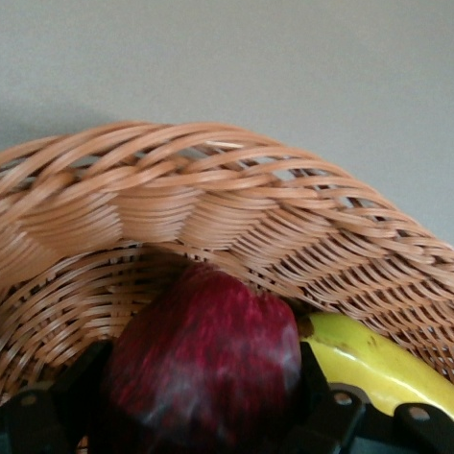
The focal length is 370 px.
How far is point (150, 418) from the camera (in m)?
0.105
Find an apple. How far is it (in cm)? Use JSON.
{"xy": [205, 363], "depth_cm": 10.9}
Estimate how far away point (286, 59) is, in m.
0.175
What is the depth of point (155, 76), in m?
0.154
